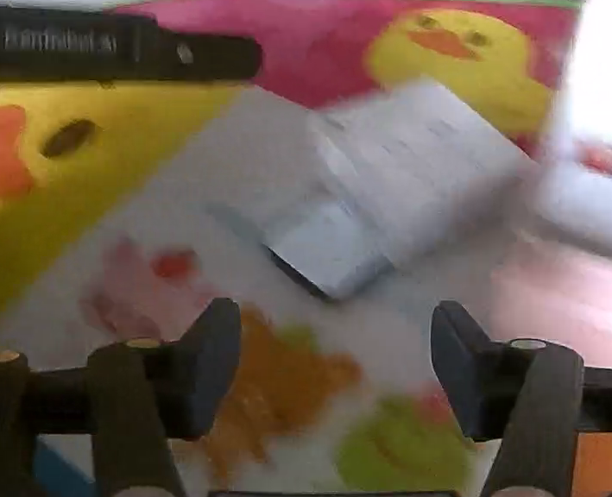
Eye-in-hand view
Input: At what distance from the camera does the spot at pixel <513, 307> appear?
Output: 17.7 centimeters.
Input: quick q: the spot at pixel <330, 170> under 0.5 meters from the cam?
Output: Yep.
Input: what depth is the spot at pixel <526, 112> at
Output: 31.3 centimeters.
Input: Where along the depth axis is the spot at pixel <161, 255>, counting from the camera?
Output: 25.4 centimeters.
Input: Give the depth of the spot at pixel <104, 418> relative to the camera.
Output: 7.6 centimeters.
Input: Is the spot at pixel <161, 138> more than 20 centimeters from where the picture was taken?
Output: Yep.
